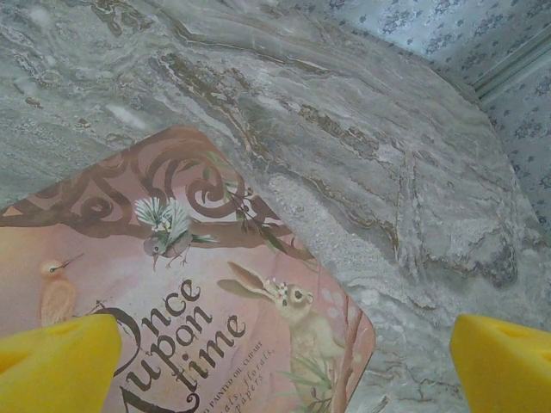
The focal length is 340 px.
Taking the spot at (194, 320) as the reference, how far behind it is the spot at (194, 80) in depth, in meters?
0.177 m

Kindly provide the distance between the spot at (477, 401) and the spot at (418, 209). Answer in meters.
0.371 m

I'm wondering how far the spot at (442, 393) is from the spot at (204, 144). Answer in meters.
0.319 m

